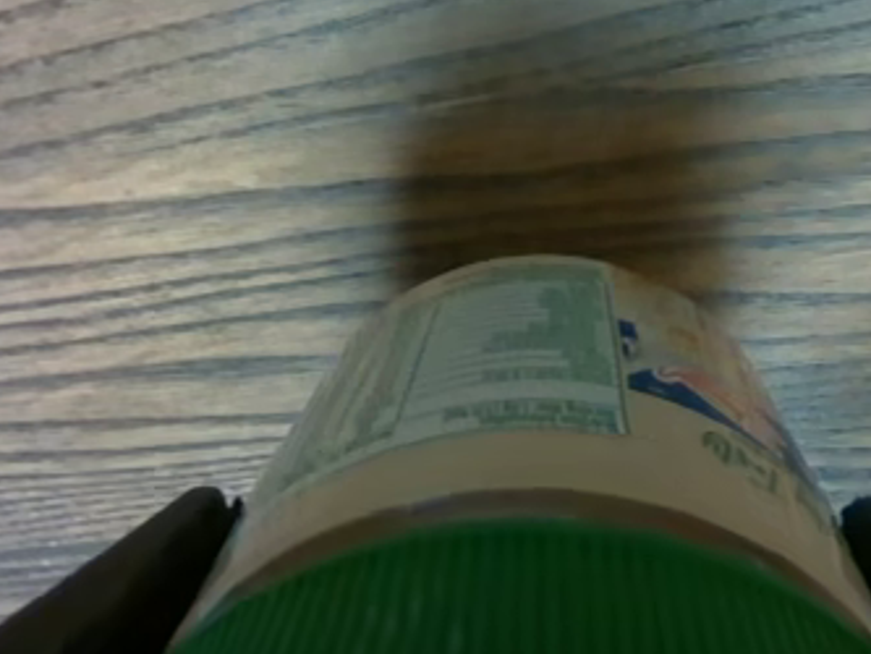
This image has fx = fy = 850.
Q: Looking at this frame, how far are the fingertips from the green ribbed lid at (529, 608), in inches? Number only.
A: 1.6
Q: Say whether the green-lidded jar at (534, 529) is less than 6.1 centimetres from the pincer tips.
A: yes
